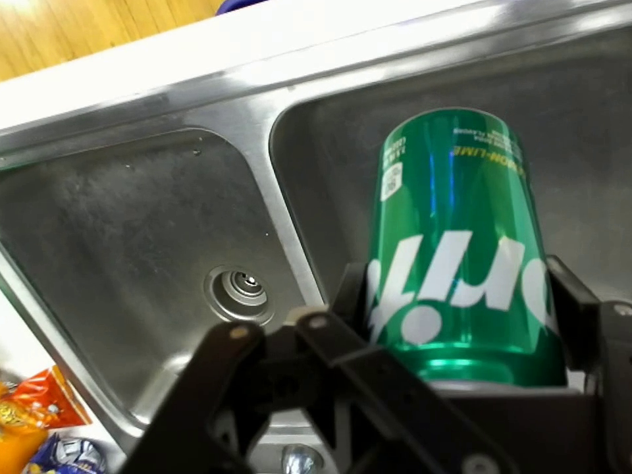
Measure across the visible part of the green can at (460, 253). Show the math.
True span ≈ 4.9 cm
Opposite edges: (367, 271), (540, 239)
Span in pixels = √((540 − 367)² + (271 − 239)²) = 176 px
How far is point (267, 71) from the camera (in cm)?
41.4
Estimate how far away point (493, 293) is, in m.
0.112
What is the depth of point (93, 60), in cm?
45.3
